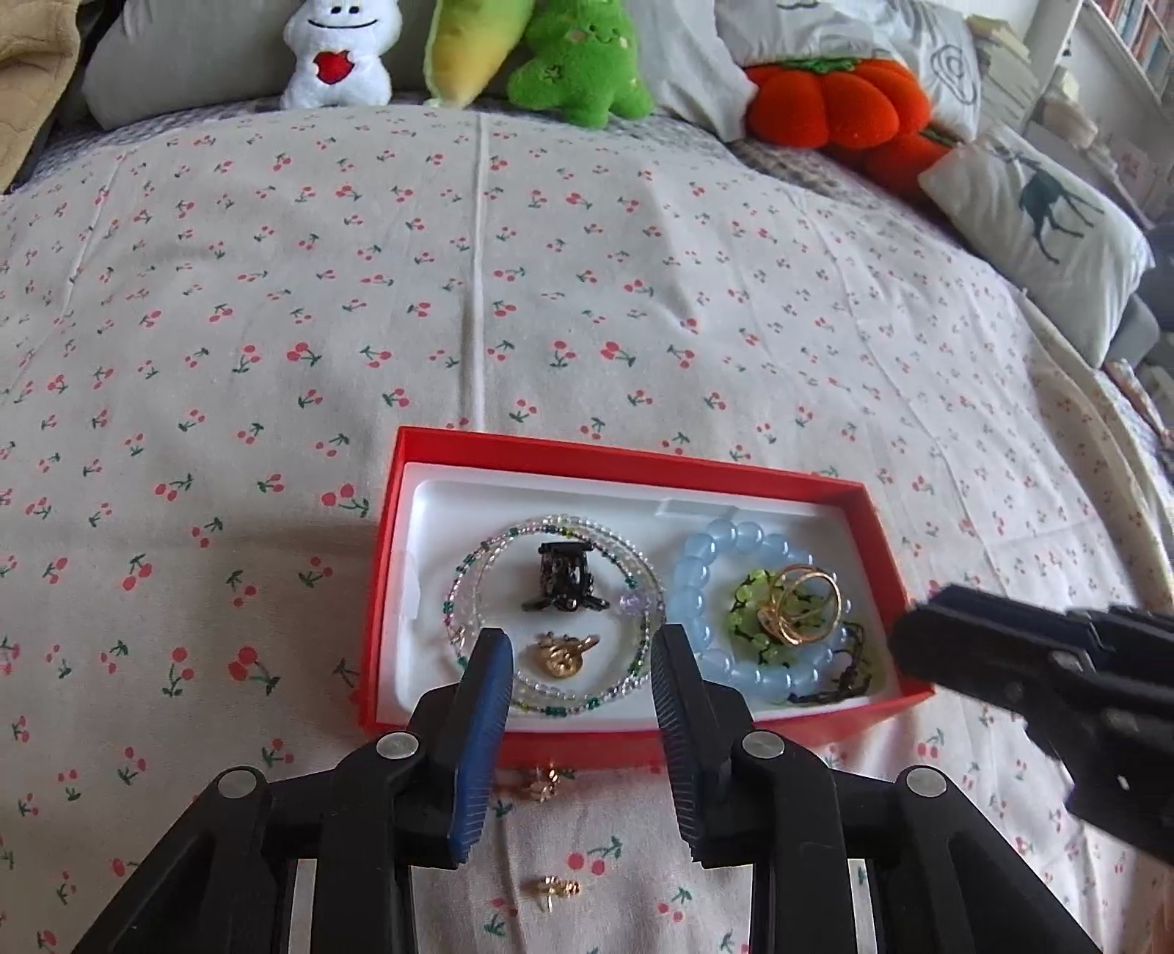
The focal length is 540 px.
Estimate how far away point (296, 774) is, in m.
0.135
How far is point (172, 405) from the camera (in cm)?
19.8
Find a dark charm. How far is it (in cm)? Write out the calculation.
Location: (569, 581)
Endpoints: (565, 541), (565, 611)
Apparent size = 611 - 541 = 70 px
True size ≈ 2.0 cm
Distance from the camera = focal length * true size / apparent size = 540 * 2.0 / 70 = 15.4 cm
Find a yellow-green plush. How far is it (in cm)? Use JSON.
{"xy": [475, 37], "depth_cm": 39.0}
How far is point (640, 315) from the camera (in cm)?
30.3
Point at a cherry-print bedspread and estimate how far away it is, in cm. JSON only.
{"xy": [230, 306], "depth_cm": 23.7}
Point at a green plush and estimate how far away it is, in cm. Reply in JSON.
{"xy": [580, 71], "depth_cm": 43.7}
